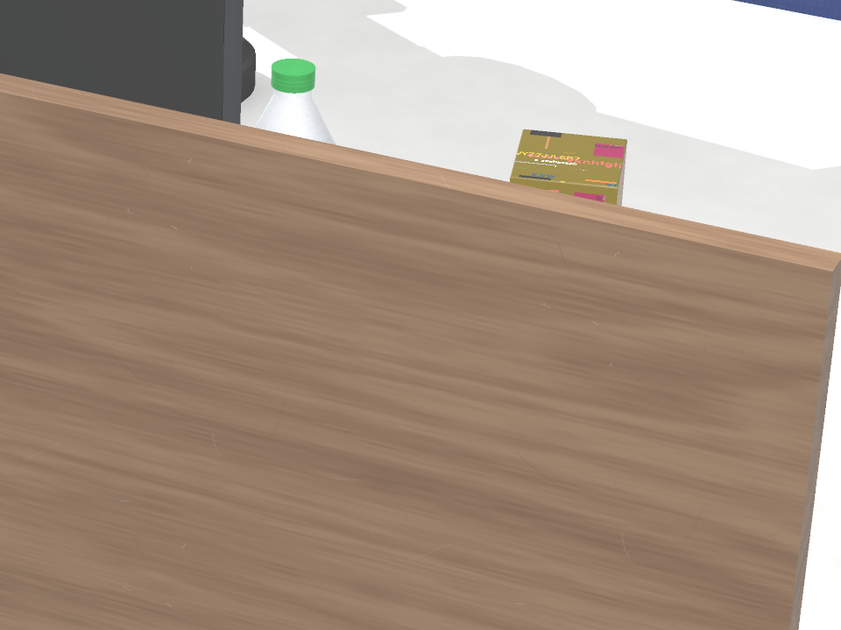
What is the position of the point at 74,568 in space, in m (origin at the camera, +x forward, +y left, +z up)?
(1.630, 0.178, -0.131)

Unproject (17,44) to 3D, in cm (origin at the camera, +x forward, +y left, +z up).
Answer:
(217.2, 27.7, 18.6)

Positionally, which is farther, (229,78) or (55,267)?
(229,78)

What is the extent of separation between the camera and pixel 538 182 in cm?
198.0

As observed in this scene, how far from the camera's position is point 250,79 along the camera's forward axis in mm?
2577

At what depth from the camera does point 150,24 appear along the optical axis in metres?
2.10

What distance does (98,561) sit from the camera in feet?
5.32

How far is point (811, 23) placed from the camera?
279.7cm

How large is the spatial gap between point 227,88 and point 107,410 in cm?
53.9

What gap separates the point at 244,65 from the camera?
100.94 inches

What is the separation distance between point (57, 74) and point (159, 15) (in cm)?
10.9

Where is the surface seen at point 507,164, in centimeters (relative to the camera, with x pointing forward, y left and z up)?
(249.5, -6.9, 11.9)

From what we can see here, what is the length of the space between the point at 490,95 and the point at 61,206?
1.11 meters

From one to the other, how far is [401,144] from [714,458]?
1.09 m

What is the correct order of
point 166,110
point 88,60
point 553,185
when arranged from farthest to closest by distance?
point 88,60
point 553,185
point 166,110

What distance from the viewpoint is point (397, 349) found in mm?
1498

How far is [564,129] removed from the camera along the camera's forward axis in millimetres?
2562

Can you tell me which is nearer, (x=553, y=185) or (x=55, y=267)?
(x=55, y=267)

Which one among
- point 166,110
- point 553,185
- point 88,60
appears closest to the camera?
point 166,110

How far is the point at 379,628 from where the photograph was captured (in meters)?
1.57

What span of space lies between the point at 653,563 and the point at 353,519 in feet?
0.51

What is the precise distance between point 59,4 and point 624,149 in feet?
1.33

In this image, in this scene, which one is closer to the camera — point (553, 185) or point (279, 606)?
point (279, 606)
